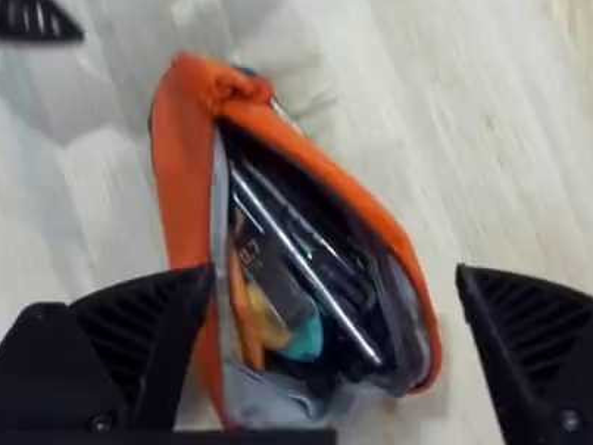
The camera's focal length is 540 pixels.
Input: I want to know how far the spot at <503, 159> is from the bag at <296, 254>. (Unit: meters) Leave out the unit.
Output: 0.174
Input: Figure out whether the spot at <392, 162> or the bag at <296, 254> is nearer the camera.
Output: bag at <296, 254>
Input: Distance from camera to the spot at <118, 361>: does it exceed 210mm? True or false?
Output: False.
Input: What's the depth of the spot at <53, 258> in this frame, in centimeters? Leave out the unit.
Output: 33.8
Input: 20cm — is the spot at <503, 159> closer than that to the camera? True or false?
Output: False.
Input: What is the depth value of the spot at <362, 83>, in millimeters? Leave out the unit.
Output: 374
